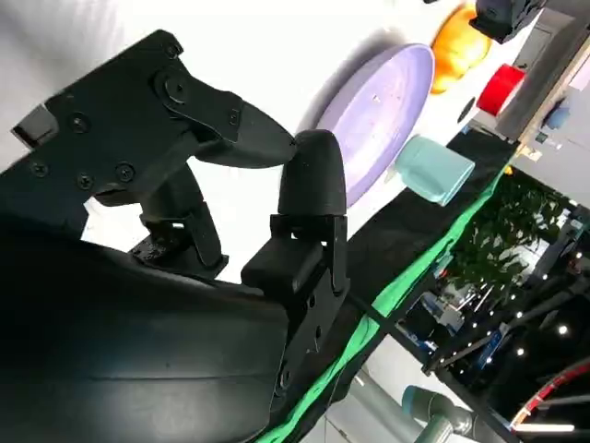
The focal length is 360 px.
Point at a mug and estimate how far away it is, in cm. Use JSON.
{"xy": [432, 171], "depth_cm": 52.1}
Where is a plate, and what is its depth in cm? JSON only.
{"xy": [379, 110], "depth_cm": 38.2}
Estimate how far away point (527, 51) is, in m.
1.881
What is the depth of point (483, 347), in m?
5.068
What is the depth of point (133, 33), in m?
0.147
